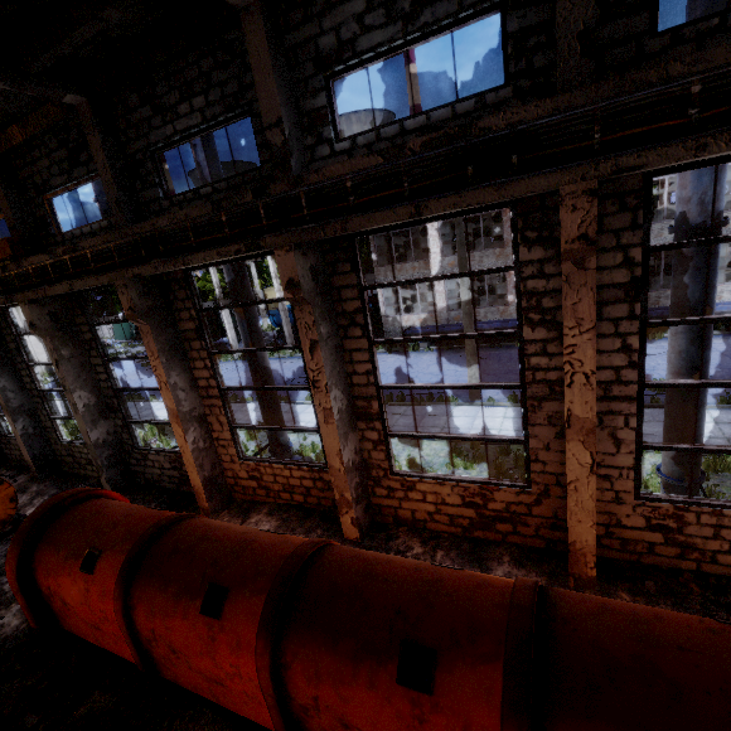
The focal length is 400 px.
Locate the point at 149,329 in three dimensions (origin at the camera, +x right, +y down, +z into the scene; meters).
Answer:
(-5.12, -0.84, 9.52)

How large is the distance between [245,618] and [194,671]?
165 centimetres

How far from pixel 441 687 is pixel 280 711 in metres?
2.44

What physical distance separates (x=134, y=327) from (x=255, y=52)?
195 feet

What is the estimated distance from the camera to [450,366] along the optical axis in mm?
21853

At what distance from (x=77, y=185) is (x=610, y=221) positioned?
11.9 m

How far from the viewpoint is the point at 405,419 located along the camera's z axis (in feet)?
52.9

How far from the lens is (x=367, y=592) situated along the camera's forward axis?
4.91m

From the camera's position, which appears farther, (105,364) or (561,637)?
(105,364)

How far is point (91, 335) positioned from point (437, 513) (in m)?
11.0

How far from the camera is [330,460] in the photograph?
840cm

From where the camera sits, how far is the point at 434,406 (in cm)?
1675

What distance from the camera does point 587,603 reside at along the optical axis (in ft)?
14.3

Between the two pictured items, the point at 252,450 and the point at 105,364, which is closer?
the point at 105,364

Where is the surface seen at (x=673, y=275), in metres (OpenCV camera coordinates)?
(5.02, -1.46, 6.69)

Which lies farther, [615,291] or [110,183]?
[110,183]

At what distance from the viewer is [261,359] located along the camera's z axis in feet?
35.8

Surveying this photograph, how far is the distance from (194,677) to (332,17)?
1044cm

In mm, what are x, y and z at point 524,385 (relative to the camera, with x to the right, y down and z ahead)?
(2780, 350, 7063)

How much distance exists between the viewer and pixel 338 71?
6.83 m

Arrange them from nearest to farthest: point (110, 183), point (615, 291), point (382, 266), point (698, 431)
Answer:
1. point (615, 291)
2. point (698, 431)
3. point (110, 183)
4. point (382, 266)

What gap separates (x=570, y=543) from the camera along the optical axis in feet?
22.1

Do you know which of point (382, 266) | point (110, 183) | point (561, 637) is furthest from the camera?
point (382, 266)
